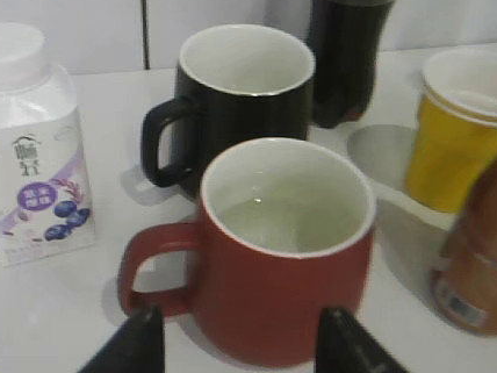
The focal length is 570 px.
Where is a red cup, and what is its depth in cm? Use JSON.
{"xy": [278, 238], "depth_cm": 28.7}
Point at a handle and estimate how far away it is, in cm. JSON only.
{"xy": [177, 237], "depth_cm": 24.8}
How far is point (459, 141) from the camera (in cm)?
32.7
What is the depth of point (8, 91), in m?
0.258
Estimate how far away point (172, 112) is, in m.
0.309
